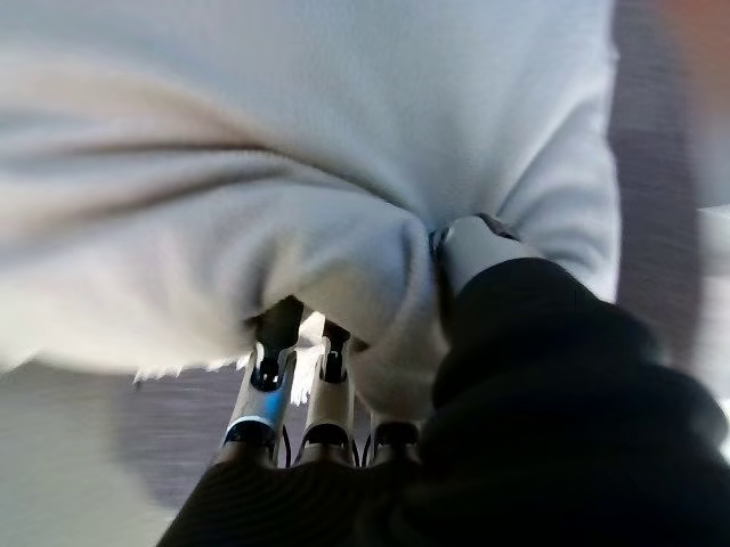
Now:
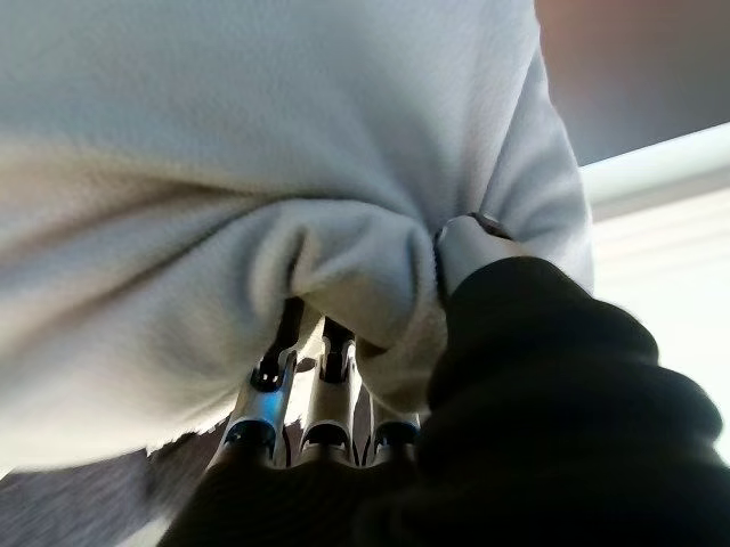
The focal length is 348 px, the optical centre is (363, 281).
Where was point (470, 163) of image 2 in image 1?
moved
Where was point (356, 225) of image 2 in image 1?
moved
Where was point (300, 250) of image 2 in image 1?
moved
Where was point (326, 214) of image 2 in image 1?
moved
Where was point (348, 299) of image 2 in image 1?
moved
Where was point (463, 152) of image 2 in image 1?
moved
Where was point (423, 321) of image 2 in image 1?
moved
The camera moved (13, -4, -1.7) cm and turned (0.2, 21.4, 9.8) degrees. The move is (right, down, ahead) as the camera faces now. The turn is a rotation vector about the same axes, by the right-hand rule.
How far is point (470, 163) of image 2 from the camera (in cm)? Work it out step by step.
Match in image 1: it moved, so can't triangulate
Estimated depth ~ 9.6 cm
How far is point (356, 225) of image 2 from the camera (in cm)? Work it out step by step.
Match in image 1: it moved, so can't triangulate
Estimated depth ~ 8.1 cm
